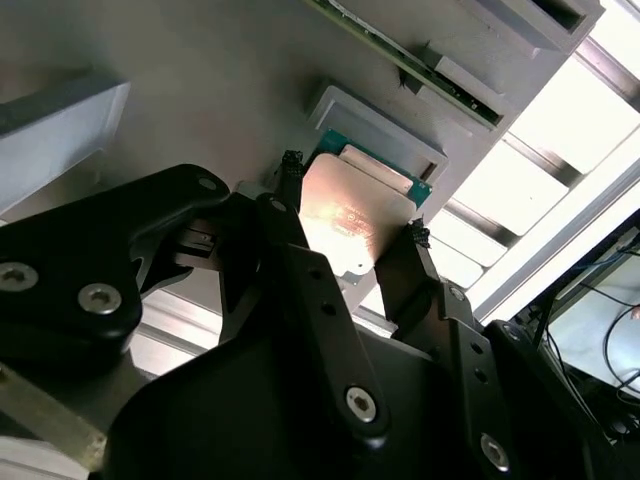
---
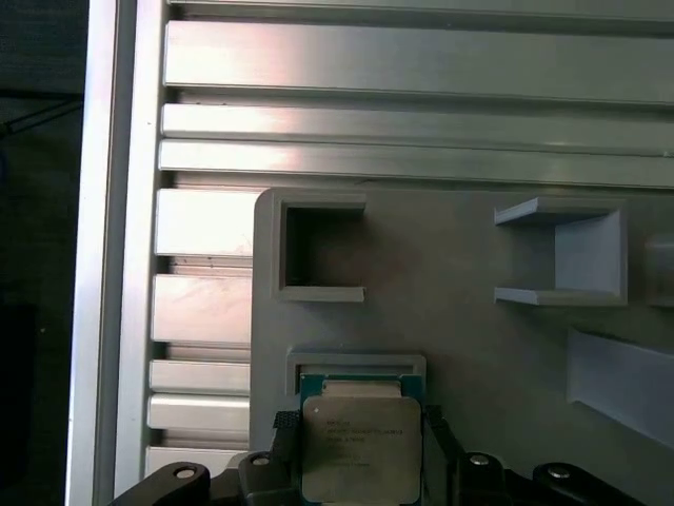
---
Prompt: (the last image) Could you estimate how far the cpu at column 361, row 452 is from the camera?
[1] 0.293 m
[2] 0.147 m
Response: [2] 0.147 m

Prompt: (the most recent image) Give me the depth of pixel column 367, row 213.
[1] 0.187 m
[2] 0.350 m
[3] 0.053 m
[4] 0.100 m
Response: [1] 0.187 m

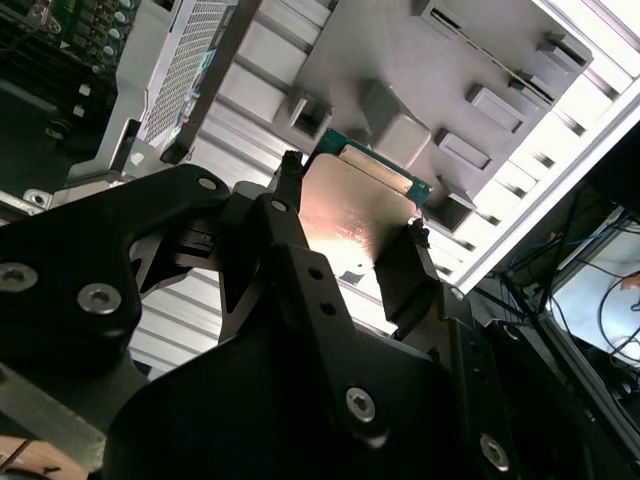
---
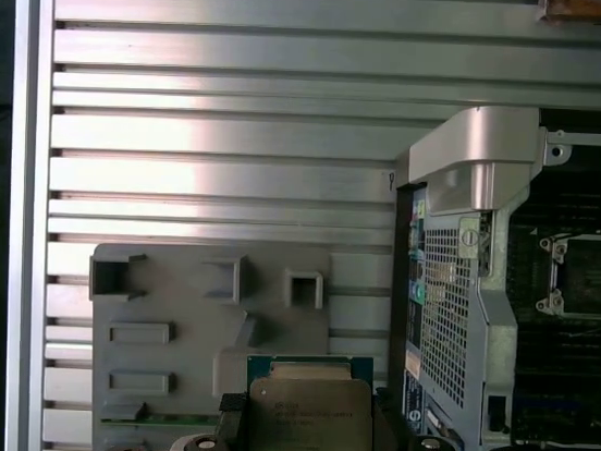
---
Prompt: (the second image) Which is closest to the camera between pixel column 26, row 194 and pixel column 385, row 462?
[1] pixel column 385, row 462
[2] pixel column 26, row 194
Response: [1] pixel column 385, row 462

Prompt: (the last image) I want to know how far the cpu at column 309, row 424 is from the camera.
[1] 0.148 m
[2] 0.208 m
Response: [1] 0.148 m

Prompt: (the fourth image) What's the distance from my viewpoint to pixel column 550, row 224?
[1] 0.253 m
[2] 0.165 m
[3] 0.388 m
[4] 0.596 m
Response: [3] 0.388 m

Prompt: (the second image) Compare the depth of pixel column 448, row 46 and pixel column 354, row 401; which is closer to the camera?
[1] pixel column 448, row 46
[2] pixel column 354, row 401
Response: [2] pixel column 354, row 401

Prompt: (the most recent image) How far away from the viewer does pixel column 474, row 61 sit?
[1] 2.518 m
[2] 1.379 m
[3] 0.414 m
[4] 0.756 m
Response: [3] 0.414 m

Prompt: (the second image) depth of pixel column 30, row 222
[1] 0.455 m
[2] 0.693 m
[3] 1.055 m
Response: [3] 1.055 m

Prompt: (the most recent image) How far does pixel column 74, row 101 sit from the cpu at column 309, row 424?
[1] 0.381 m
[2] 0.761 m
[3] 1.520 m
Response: [1] 0.381 m

